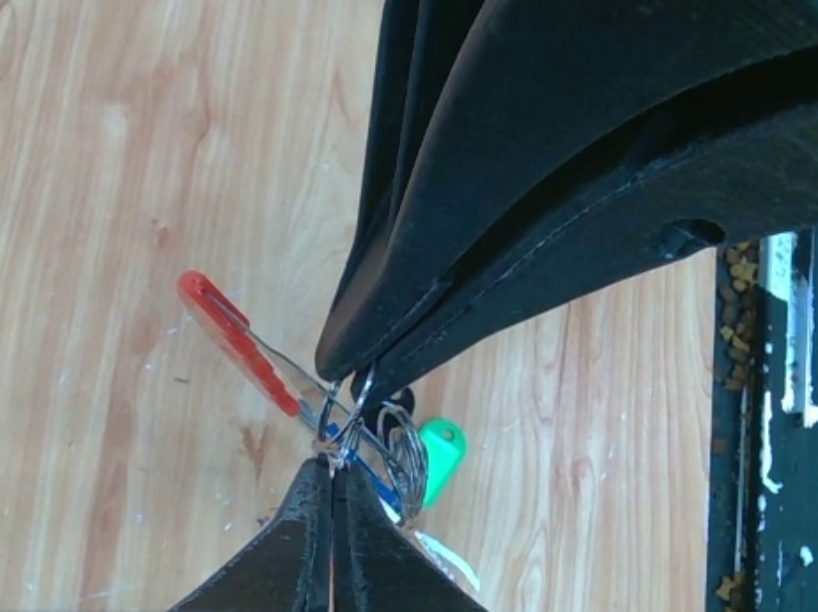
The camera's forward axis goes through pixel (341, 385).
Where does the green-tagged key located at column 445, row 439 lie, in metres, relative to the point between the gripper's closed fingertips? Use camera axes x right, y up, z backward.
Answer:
[0.047, -0.006, -0.186]
